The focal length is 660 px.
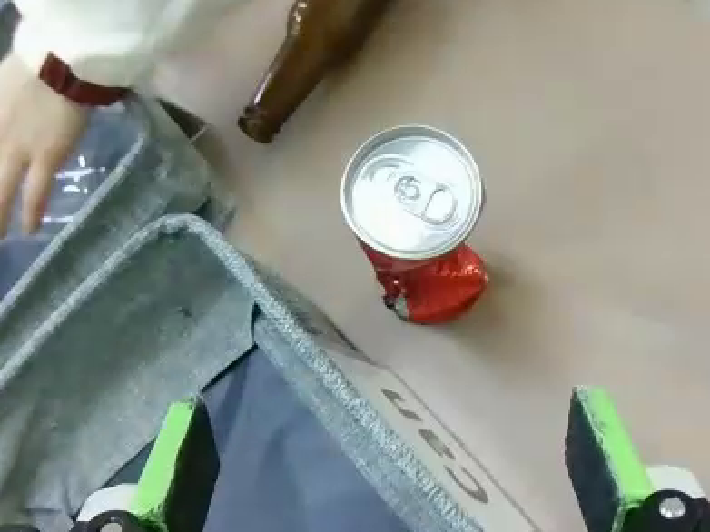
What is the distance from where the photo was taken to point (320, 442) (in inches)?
12.81

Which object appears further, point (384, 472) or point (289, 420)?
point (289, 420)

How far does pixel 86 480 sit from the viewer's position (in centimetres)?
35.9

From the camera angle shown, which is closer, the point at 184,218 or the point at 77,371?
the point at 184,218

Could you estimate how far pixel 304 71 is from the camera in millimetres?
410

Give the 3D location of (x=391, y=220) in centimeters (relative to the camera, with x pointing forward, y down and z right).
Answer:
(23.8, -1.6, 1.3)

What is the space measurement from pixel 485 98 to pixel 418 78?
1.96 inches

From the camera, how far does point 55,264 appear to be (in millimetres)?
347

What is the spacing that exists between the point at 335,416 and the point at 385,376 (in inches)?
1.30

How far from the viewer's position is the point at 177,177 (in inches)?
14.69

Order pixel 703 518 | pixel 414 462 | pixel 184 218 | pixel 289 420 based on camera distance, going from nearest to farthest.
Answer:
pixel 703 518 → pixel 414 462 → pixel 184 218 → pixel 289 420

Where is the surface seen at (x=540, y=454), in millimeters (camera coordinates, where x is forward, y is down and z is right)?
(298, 91, 88)

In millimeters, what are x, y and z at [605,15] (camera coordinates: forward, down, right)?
(385, -162, 162)

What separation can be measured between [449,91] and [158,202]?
19.1 centimetres

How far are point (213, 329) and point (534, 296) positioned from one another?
177 mm

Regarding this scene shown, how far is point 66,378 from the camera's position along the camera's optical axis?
1.120ft

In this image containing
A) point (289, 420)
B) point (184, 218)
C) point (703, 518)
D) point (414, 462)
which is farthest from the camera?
point (289, 420)

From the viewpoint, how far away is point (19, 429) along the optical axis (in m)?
0.336

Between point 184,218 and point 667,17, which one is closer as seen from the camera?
point 184,218

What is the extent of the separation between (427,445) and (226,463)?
132 mm

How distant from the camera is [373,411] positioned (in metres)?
0.238

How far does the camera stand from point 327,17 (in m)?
0.410

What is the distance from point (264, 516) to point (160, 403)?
92 mm
